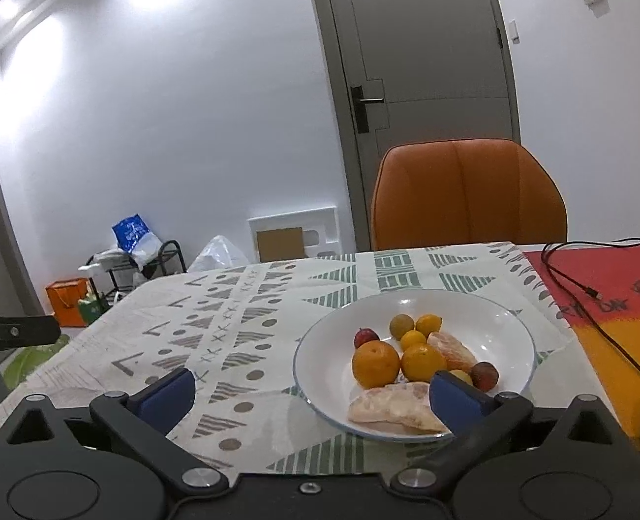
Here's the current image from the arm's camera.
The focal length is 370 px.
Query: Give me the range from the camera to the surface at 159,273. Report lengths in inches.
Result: Around 77.8 inches
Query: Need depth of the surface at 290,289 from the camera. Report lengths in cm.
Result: Around 53.2 centimeters
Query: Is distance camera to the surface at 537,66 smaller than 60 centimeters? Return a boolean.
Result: False
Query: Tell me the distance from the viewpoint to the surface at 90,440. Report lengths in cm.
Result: Around 7.1 centimeters
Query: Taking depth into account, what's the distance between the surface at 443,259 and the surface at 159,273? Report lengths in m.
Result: Around 1.819 meters
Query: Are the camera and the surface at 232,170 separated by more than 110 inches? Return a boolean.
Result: False
